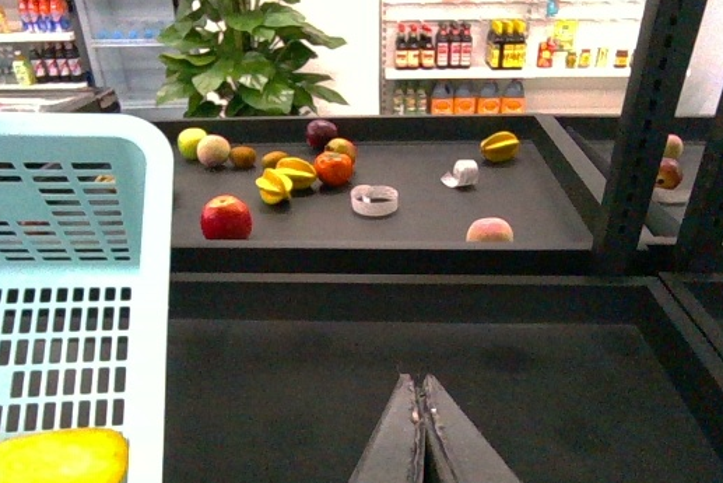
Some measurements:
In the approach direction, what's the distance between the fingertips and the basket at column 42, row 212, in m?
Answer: 0.306 m
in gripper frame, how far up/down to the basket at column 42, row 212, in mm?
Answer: down: 106 mm
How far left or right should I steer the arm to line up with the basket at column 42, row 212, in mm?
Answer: left: 249 mm
